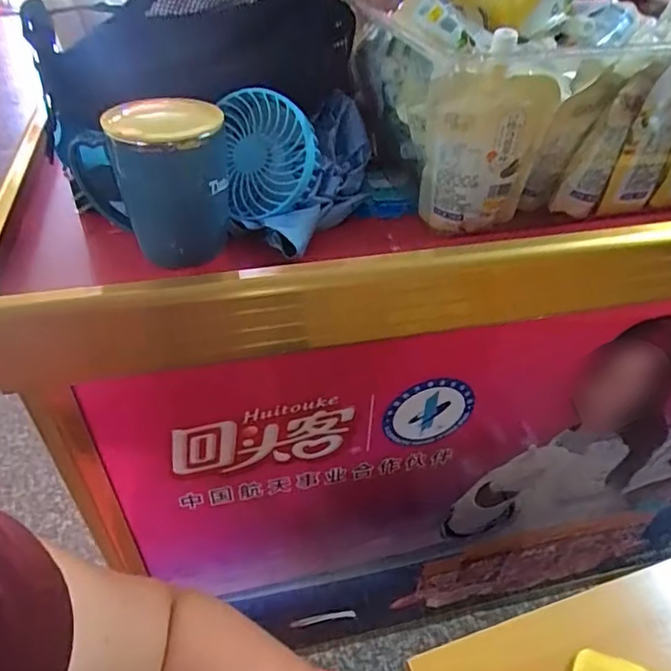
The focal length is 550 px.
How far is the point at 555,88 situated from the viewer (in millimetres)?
388

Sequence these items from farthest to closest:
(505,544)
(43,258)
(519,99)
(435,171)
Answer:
(505,544), (43,258), (435,171), (519,99)

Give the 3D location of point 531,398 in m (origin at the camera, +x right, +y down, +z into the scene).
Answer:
(0.193, 0.062, 0.549)

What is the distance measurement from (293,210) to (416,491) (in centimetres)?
34.8

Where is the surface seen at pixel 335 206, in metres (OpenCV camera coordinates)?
(0.000, -0.109, 0.467)

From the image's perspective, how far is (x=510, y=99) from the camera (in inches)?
15.15

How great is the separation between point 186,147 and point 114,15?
0.201m

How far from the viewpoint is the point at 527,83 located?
0.380 m

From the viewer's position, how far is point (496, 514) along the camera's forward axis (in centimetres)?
68.8

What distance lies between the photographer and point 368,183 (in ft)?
1.631

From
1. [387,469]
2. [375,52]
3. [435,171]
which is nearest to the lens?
[435,171]

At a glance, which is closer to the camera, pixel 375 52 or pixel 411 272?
pixel 411 272

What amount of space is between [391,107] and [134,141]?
0.808ft

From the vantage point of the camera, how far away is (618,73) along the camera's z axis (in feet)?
1.305

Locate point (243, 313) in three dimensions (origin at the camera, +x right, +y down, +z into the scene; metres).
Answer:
(-0.064, -0.015, 0.383)

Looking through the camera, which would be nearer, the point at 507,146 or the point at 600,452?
the point at 507,146

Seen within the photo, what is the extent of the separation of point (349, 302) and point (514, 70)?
0.631 feet

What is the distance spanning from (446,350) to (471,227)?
104mm

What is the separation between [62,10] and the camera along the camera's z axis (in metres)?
0.482

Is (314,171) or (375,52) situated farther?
(375,52)

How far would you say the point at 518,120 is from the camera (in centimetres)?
39.7

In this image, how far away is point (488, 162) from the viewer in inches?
16.33

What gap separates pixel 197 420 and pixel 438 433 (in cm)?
23.7
